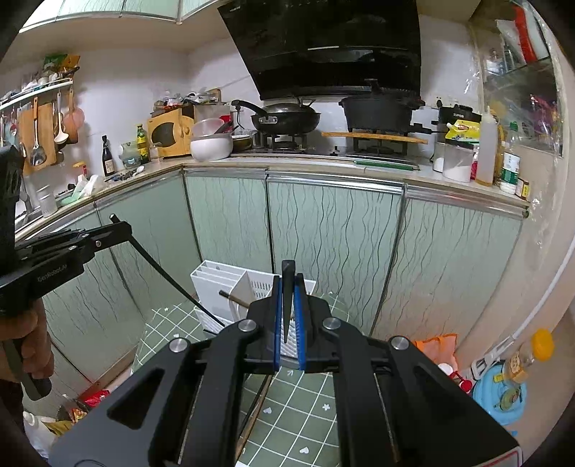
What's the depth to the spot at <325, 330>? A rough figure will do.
3 in

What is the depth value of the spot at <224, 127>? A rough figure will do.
31 in

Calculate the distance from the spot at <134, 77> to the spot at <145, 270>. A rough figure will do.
49 in

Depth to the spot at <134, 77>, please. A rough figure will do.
36 in

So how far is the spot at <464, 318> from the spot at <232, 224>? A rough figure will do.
40 in

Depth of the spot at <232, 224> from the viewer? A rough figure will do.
36 in

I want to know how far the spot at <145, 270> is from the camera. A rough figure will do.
32 in

